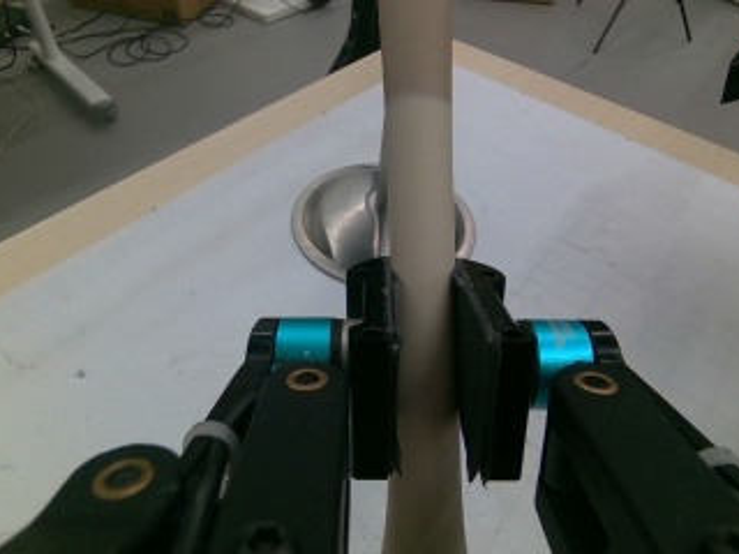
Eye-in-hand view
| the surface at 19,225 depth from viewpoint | 4 feet |
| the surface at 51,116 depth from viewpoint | 5 feet |
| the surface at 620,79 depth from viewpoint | 7 feet |
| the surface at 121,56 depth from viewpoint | 6 feet |
